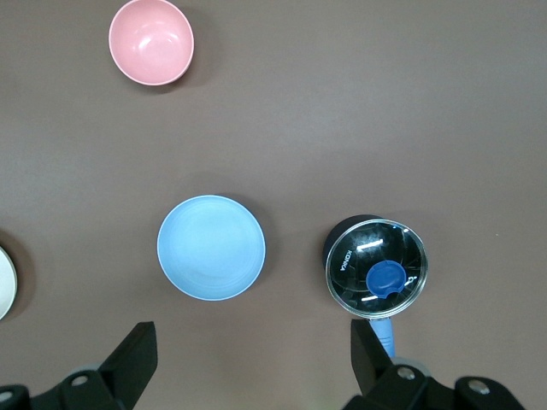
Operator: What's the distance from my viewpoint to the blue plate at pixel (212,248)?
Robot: 58.5 cm
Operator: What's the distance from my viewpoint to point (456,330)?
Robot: 63.0 cm
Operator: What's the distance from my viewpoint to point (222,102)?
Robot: 58.2 cm
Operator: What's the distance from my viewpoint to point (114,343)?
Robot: 63.6 cm
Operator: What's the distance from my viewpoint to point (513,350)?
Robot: 63.5 cm
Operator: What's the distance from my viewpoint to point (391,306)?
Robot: 52.5 cm
